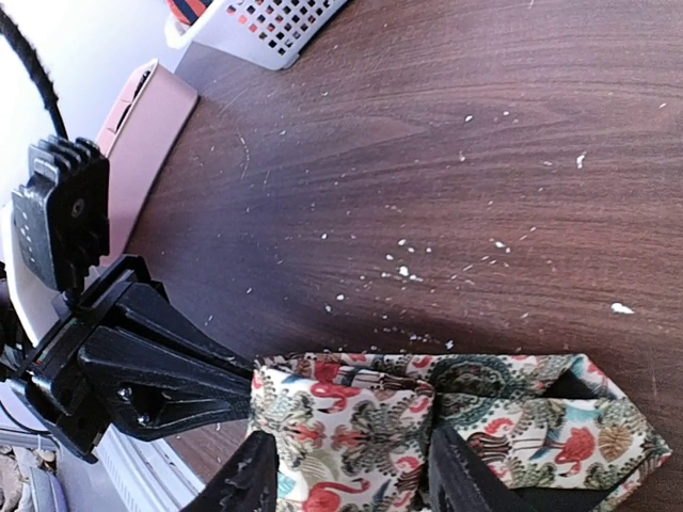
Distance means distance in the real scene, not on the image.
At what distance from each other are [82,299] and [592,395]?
0.735ft

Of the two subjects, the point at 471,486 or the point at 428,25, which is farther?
the point at 428,25

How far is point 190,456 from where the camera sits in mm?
240

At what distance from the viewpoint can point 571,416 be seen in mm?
102

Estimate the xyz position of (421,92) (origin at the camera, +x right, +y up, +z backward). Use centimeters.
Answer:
(4.6, 10.1, -20.7)

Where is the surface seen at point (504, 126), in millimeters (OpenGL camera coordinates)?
(81, 66, -167)

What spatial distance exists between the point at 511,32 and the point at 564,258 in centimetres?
14.5

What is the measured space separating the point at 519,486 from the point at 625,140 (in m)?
0.152

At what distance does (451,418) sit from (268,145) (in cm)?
25.2

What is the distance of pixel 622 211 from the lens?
0.397 feet

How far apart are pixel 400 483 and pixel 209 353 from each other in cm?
9.1

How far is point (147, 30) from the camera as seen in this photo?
0.618 m

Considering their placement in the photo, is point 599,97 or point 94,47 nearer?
point 599,97

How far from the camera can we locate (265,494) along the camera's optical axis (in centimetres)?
8.1

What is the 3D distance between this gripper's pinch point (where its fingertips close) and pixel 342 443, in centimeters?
1.4

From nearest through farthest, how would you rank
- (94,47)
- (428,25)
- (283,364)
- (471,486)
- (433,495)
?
(471,486)
(433,495)
(283,364)
(428,25)
(94,47)

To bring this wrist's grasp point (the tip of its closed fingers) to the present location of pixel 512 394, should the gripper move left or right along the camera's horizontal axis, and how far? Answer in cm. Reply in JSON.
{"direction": "right", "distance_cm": 6.1}

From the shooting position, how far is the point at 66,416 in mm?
117

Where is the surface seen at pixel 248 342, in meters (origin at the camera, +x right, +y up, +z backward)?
(-0.066, -0.060, -0.234)

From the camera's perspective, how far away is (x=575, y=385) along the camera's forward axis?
0.356ft

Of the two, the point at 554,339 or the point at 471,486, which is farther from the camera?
the point at 554,339

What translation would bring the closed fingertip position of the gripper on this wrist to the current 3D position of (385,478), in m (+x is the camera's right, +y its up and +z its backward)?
(0.011, -0.020, -0.012)

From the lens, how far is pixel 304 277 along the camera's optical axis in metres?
0.220

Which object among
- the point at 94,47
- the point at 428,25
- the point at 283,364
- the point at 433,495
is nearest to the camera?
the point at 433,495

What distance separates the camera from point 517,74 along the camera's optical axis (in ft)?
0.555

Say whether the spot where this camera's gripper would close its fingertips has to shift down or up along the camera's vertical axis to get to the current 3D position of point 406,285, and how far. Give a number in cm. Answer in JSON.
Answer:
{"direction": "up", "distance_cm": 3.9}

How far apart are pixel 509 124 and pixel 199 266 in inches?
10.52
